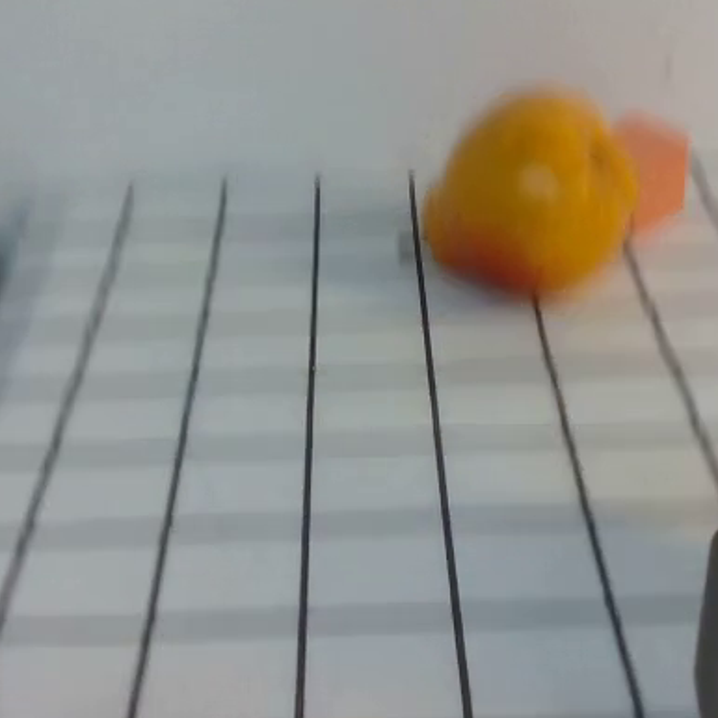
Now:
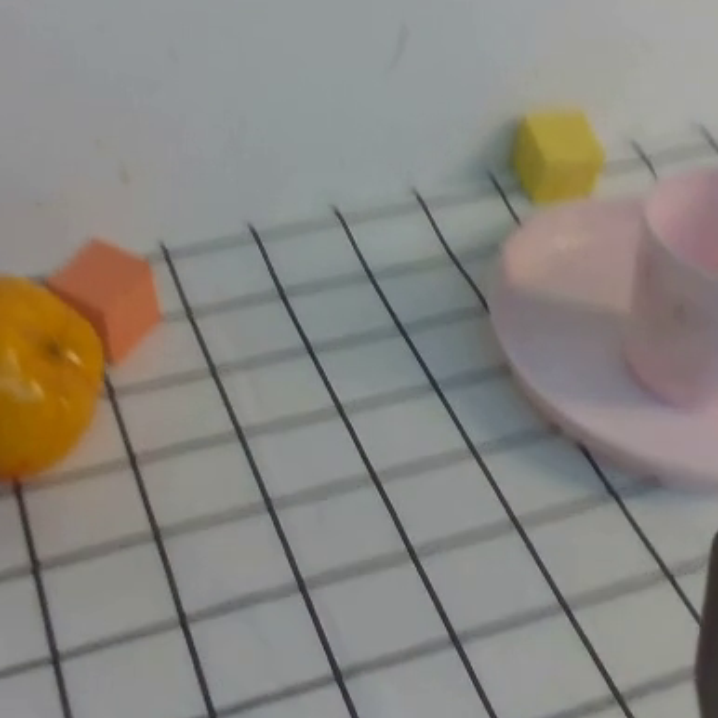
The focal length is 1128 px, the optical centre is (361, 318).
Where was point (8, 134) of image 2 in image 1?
[566, 5]
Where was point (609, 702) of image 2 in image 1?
out of view
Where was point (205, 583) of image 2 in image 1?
out of view
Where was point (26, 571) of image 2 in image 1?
[543, 365]
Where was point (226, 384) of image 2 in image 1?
out of view
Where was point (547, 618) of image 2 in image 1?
out of view
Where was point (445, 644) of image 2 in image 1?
out of view
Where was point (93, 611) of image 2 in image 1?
[609, 402]
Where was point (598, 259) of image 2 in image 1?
out of view
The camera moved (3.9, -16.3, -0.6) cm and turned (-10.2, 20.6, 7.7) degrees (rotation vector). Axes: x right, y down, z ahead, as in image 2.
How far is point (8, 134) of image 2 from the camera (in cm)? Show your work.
In image 1: (566, 5)
Lens distortion: small
Corrected for the turn = (566, 5) rotated by (10.2, -20.6, -7.7) degrees = (94, -228)
Shift in y = -228 − 134 = -362 px
Pixels from centre = -228 − 318 = -546 px
Depth = (focal length × move down − pixels from centre × move ahead) ÷ shift = (1128 × (-16.3) − (-546) × (-0.6)) ÷ (-362) = (-18386.4 − 327.6) ÷ (-362) = -18714 ÷ (-362) = 51.7 cm
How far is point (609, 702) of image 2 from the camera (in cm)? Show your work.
In image 1: out of view, so can't triangulate
Depth ≈ 43.1 cm
